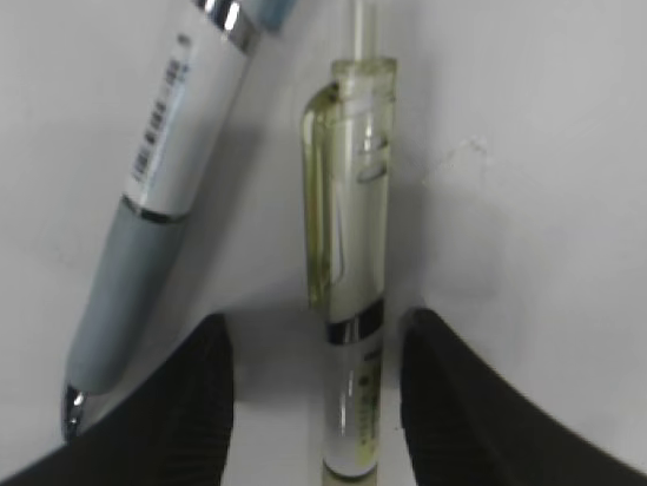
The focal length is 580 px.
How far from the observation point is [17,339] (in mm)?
119

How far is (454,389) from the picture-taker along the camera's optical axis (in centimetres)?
8.8

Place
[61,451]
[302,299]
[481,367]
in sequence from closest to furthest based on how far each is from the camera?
[61,451] < [481,367] < [302,299]

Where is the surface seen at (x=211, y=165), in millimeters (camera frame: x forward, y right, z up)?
(106, -21, 14)

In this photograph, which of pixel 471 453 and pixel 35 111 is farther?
pixel 35 111

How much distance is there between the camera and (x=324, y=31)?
98mm

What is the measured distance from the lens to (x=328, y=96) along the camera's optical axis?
93 mm

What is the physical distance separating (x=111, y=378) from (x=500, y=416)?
0.234ft

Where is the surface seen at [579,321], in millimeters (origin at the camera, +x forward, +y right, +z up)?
(125, 54, -16)

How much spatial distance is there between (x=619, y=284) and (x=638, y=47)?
4.8 centimetres

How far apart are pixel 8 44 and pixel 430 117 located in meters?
0.074

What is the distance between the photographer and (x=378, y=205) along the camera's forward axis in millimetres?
101

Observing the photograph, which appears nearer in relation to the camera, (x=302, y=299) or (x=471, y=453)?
(x=471, y=453)

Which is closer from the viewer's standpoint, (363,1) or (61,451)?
(61,451)

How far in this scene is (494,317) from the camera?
0.405ft

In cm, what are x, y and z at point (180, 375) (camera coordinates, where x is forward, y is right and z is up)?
(9.1, -2.2, -2.0)

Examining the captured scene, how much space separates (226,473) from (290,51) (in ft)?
0.311

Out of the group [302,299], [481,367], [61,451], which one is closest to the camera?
[61,451]

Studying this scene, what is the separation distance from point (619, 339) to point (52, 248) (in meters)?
0.118

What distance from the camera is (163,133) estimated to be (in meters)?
0.093

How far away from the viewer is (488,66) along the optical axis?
10.2cm

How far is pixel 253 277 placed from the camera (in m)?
0.117

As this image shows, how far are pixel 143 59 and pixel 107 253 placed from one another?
35mm
